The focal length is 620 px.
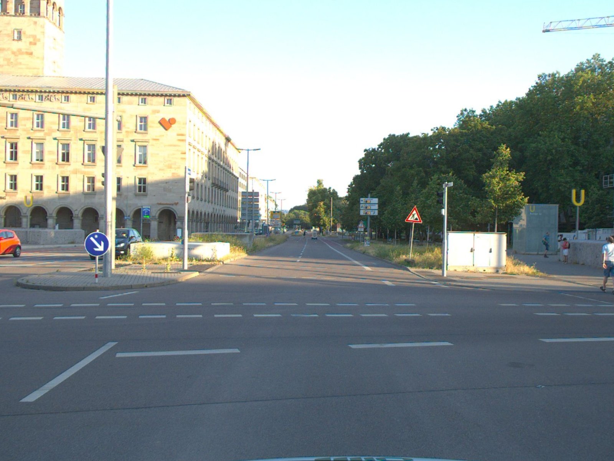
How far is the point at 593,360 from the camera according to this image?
7.77m

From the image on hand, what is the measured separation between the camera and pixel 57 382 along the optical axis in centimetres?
662

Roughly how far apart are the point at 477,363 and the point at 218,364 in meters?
3.19

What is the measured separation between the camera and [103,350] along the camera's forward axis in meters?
8.40

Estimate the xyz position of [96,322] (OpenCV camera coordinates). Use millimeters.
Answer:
(-3653, 1527, 10959)

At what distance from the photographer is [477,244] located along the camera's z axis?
92.1 feet

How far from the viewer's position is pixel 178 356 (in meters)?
8.08

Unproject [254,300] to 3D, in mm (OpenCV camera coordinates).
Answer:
(-1250, 1597, 14918)

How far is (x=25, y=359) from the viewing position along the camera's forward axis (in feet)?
25.6

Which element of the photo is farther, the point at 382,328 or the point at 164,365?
the point at 382,328

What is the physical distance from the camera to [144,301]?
1432cm

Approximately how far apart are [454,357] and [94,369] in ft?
14.5

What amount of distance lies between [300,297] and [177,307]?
11.8 ft

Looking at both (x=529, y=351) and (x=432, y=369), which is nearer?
(x=432, y=369)

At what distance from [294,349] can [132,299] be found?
738 centimetres

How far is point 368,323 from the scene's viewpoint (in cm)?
1123

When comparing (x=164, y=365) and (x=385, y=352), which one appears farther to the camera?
(x=385, y=352)

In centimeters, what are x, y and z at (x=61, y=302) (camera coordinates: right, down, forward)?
(-546, 153, 1405)

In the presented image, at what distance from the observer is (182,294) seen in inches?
636

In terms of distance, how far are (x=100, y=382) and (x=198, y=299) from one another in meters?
8.31

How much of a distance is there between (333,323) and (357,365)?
12.1 feet

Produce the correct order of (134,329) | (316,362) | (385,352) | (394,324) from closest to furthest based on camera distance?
(316,362) < (385,352) < (134,329) < (394,324)

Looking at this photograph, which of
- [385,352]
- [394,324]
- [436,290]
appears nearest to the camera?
[385,352]
